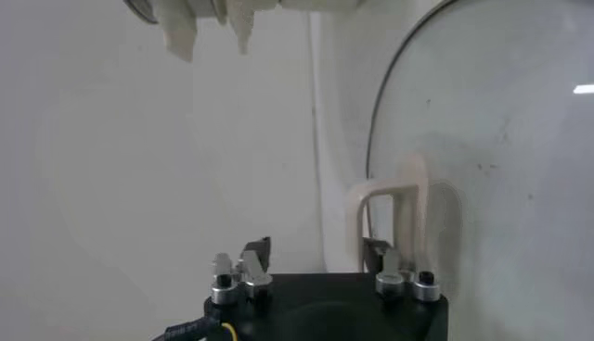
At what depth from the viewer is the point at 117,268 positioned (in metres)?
0.598

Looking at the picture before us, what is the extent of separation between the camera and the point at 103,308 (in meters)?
0.605

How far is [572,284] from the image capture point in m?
0.127

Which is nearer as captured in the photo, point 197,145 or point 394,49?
point 394,49

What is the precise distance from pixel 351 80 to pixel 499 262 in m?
0.275

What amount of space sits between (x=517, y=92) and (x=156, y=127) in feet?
1.868

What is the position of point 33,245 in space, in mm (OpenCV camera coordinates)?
(-503, 136, 571)

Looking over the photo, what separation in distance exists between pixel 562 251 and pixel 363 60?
0.860 feet

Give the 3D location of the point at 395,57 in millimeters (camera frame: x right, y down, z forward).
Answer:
(81, -98, 258)

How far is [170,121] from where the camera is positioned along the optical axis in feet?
1.880

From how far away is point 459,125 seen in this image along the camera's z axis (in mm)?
186

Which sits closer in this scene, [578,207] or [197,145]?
[578,207]

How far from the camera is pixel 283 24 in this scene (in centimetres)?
57.6

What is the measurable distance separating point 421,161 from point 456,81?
80 millimetres

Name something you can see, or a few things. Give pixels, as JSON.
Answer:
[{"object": "handle", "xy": [356, 215]}]

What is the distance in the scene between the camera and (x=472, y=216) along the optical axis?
18.2 centimetres

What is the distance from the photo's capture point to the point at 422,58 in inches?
8.64

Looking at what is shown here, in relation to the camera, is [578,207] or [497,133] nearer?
[578,207]
